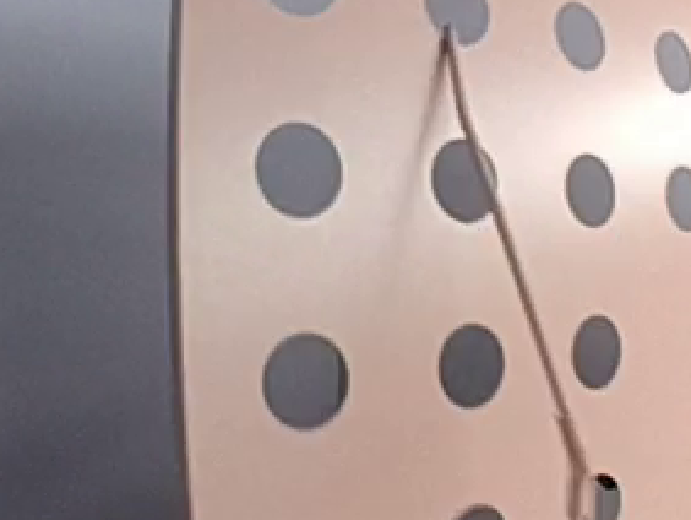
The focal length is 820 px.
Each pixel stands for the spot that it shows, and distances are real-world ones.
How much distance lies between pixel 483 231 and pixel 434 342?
2.6 cm

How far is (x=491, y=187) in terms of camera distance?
173 mm

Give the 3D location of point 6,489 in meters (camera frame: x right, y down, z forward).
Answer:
(-0.235, 0.155, 0.522)

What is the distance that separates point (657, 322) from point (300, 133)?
118mm

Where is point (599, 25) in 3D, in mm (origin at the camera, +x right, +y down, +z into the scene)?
(64, -60, 197)

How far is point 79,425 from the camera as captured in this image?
0.583 metres

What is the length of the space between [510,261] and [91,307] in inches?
18.56

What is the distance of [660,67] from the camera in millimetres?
212

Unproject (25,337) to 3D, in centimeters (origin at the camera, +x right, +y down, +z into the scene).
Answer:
(-21.9, 5.2, 53.5)

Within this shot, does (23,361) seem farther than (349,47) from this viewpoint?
Yes

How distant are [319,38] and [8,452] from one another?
471 millimetres

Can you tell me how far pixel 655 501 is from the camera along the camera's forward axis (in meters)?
0.209

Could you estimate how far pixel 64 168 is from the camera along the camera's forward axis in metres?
0.552

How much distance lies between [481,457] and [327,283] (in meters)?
0.054

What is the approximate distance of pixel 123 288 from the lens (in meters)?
0.616

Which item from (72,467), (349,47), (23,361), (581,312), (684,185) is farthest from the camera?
(72,467)

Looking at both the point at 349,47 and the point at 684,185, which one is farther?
the point at 684,185

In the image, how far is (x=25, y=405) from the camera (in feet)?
1.765

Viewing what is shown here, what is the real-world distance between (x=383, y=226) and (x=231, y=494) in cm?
5.7

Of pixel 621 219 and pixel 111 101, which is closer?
pixel 621 219

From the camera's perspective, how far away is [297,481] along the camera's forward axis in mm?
143

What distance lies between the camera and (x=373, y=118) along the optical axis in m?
0.154

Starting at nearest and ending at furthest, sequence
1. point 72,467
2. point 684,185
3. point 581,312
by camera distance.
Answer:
point 581,312 < point 684,185 < point 72,467
